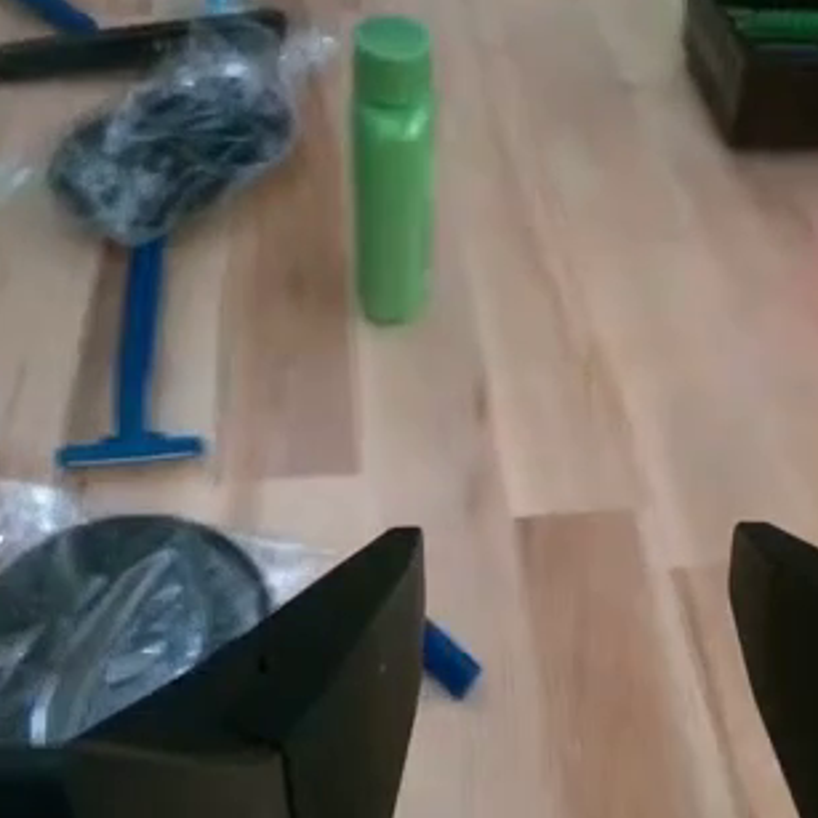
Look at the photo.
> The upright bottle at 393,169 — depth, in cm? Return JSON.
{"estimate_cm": 25.4}
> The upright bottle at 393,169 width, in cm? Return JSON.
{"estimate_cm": 2.4}
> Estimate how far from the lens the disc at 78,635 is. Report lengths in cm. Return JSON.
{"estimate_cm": 20.5}
